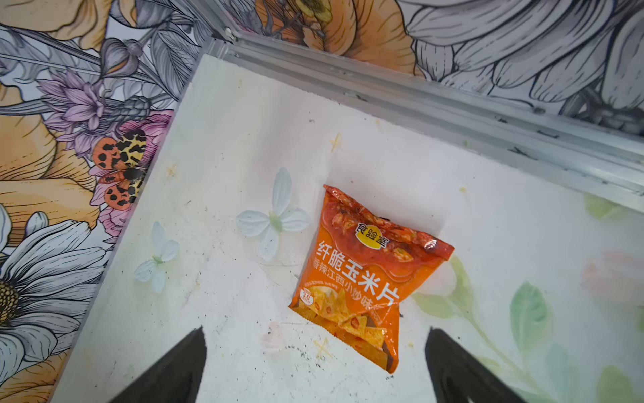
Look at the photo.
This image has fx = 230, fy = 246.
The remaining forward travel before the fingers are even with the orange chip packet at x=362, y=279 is 3.7 inches.
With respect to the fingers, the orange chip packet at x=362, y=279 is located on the right.
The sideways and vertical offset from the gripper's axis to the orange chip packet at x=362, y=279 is 1.8 inches right and 2.1 inches down.
